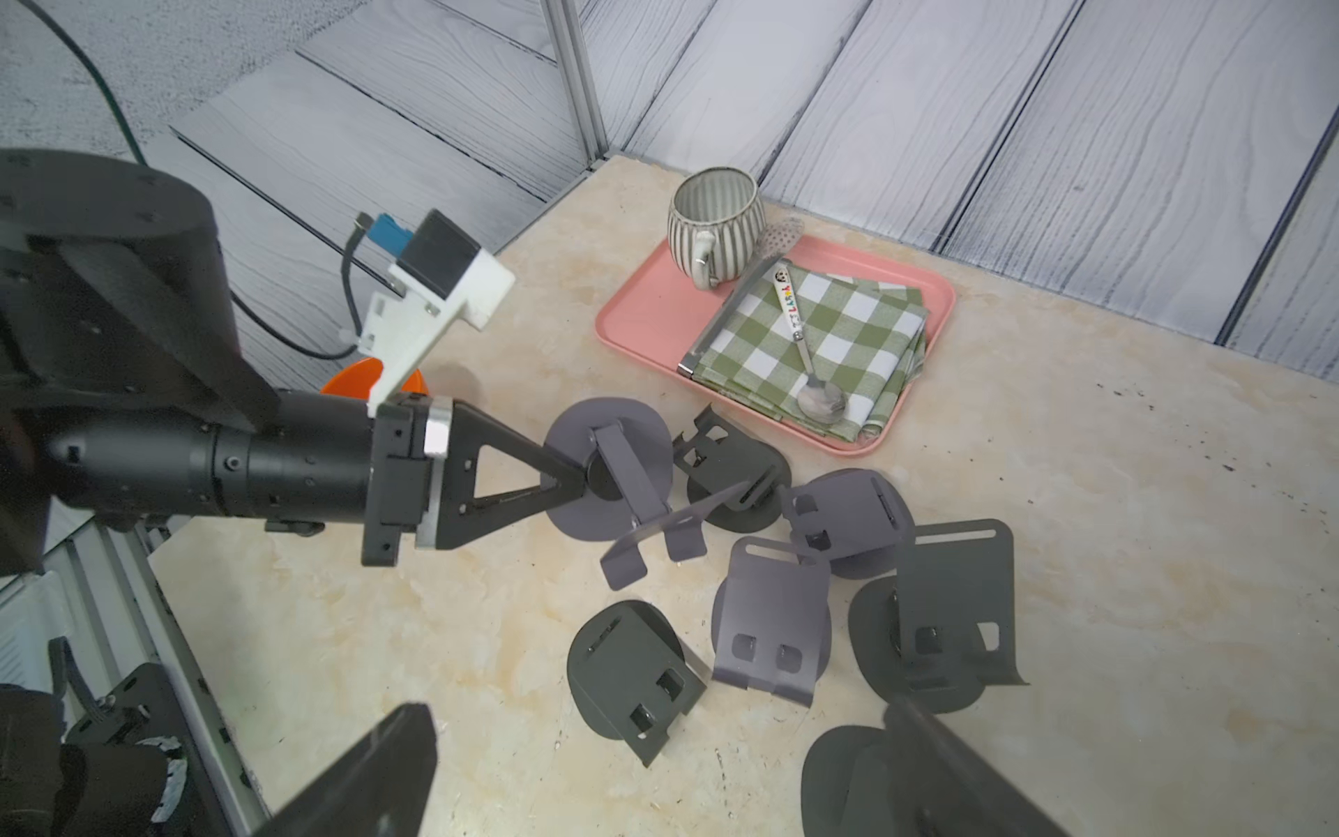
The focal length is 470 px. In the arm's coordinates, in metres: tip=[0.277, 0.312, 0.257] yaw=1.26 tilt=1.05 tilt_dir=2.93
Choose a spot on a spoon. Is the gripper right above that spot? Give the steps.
Spoon: at (797, 333)
Going straight down, the gripper lands at: (726, 753)
Gap right in the picture ≈ 0.086 m
Gap up in the picture ≈ 0.304 m
Picture right, in the arm's axes = (cos(yaw), sin(yaw)) = (cos(1.26), sin(1.26)) = (0.306, 0.952)
Picture up, in the arm's axes = (-sin(yaw), cos(yaw)) = (-0.952, 0.306)
Move = gap right * picture right + gap up * picture up = 0.086 * (0.306, 0.952) + 0.304 * (-0.952, 0.306) = (-0.263, 0.175) m
Target = tip + move = (0.277, 0.312) + (-0.263, 0.175) = (0.014, 0.487) m
Length of the move = sqrt((-0.263)^2 + 0.175^2) = 0.316 m
Lined up (within 0.02 m)? 0.316 >= 0.02, so no
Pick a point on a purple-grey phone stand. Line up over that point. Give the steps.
Purple-grey phone stand: at (613, 464)
Going straight down, the gripper lands at: (726, 753)
Gap right in the picture ≈ -0.045 m
Gap up in the picture ≈ 0.118 m
Picture right, in the arm's axes = (cos(yaw), sin(yaw)) = (cos(1.26), sin(1.26)) = (0.306, 0.952)
Picture up, in the arm's axes = (-sin(yaw), cos(yaw)) = (-0.952, 0.306)
Move = gap right * picture right + gap up * picture up = -0.045 * (0.306, 0.952) + 0.118 * (-0.952, 0.306) = (-0.126, -0.007) m
Target = tip + move = (0.277, 0.312) + (-0.126, -0.007) = (0.151, 0.305) m
Length of the move = sqrt((-0.126)^2 + (-0.007)^2) = 0.126 m
Already lined up (within 0.02 m)? 0.126 >= 0.02, so no
